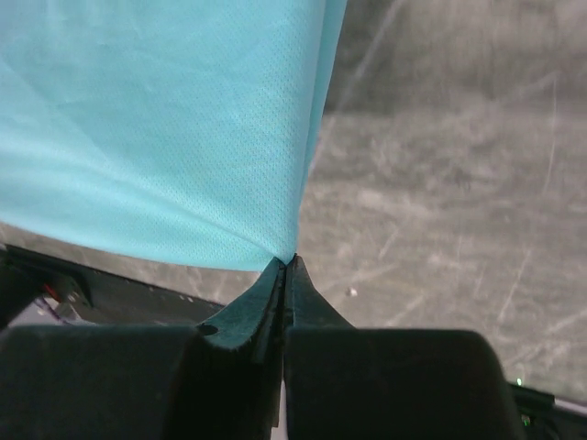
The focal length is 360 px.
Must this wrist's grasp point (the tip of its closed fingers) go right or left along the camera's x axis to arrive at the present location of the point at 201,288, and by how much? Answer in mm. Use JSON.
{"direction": "left", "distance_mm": 101}

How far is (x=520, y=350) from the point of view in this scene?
294mm

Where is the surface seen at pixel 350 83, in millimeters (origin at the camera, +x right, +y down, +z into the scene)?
(28, -76, 203)

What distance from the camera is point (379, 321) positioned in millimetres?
326

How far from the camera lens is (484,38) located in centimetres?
17.0

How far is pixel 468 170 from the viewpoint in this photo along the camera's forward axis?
8.38 inches

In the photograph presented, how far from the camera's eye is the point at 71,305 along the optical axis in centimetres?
50.2

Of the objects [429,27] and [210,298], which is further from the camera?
[210,298]

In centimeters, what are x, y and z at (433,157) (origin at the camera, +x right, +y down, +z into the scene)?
(7.9, -3.6, 21.5)

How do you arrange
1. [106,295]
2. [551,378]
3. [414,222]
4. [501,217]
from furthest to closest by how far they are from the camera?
[106,295] → [551,378] → [414,222] → [501,217]

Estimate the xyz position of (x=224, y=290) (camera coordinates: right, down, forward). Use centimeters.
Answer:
(-7.9, 7.4, 37.3)

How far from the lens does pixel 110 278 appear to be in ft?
1.402

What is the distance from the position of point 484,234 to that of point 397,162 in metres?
0.077

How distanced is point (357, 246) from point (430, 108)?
11.8 cm

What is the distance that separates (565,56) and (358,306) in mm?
231

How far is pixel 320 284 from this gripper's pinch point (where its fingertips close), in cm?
17.7

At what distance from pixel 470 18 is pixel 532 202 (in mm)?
112

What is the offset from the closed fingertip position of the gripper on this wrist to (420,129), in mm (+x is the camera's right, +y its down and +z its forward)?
(74, -69, 58)

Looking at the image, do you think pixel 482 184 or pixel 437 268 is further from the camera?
pixel 437 268

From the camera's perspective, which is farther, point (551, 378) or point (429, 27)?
point (551, 378)

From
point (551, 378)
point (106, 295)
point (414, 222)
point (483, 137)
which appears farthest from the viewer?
point (106, 295)

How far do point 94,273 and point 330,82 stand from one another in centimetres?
38.0

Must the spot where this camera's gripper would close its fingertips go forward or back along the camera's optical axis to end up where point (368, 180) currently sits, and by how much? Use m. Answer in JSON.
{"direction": "forward", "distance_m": 0.089}

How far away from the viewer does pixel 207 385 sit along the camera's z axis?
41 mm

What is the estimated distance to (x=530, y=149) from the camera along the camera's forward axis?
7.67 inches

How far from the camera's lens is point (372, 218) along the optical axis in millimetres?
257
